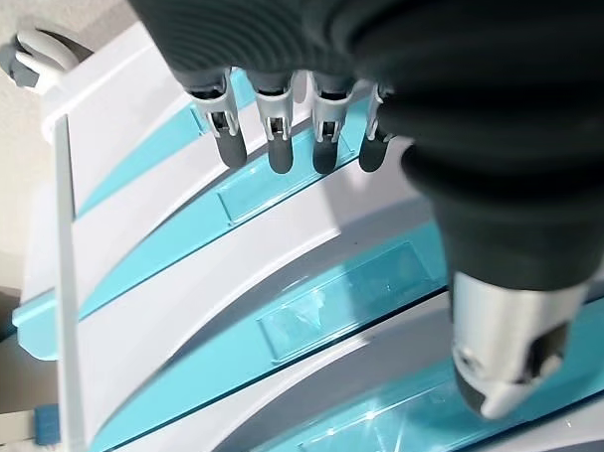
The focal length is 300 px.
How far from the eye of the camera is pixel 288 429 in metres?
0.16

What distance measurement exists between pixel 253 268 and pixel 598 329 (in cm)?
17.5

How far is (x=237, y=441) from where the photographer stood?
16.2 cm

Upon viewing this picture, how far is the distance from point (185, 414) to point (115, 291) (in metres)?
0.12

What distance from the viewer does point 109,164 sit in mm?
344

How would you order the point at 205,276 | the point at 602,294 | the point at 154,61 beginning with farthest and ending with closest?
the point at 154,61, the point at 205,276, the point at 602,294

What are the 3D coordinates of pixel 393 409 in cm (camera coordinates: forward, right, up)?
(14.2, 4.4, -8.8)

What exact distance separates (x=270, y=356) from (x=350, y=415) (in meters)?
0.05

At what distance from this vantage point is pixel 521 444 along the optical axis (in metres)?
0.12

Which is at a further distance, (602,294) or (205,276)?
(205,276)

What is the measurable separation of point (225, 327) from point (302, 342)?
5.5 centimetres

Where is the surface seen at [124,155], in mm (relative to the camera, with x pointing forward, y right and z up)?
(338, -191, 75)

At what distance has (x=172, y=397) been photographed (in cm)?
18.8

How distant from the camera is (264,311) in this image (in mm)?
187

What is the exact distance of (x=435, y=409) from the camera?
0.14 metres

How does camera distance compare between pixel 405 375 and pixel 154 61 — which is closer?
pixel 405 375

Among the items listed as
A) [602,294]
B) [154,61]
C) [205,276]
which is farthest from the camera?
[154,61]

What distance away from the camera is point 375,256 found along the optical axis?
0.17 m

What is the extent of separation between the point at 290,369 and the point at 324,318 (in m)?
0.04

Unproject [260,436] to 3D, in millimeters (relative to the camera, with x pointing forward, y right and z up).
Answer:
(159, -23, -115)

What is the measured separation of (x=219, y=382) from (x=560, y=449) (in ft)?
0.54

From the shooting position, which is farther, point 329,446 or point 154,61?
point 154,61

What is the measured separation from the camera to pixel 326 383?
158mm
